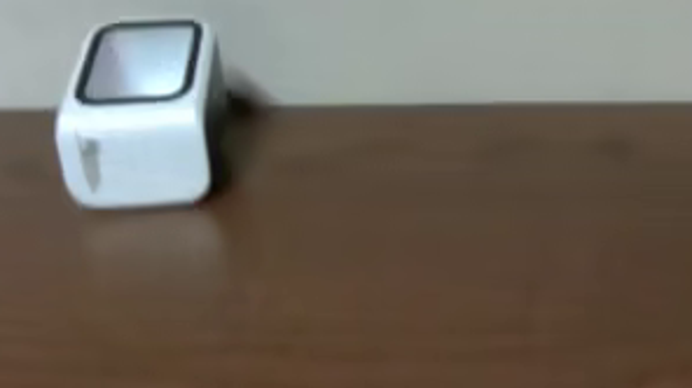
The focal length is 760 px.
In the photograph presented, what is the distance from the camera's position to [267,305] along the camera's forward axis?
41.0 cm

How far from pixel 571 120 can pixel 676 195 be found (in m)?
0.132

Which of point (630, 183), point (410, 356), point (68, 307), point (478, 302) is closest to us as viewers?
point (410, 356)

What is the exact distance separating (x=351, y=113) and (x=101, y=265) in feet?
0.774

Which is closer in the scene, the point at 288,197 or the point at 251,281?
the point at 251,281

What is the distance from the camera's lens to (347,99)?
629 millimetres

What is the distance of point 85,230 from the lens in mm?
496

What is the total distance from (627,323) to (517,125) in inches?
9.55

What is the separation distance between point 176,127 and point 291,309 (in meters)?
0.148

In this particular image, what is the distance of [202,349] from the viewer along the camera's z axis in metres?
0.384

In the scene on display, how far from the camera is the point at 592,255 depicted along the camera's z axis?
1.356 feet

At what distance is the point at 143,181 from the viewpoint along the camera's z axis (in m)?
0.501

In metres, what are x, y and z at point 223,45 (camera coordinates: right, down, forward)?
(-0.092, -0.116, 0.624)

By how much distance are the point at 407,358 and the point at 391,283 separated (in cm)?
6.2

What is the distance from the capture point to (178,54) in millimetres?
528

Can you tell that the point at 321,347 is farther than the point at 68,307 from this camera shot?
No

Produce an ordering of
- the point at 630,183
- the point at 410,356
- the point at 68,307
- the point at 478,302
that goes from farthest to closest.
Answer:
the point at 630,183 > the point at 68,307 > the point at 478,302 > the point at 410,356

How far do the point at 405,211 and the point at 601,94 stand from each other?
22.3 cm

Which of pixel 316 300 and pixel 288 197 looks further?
pixel 288 197

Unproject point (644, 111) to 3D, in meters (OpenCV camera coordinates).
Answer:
(0.236, -0.067, 0.573)

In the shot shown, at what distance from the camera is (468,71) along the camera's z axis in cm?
60.0

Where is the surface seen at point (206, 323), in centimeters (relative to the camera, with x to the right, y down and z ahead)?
(-6.8, 6.6, 40.2)

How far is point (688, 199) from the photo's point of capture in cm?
45.5
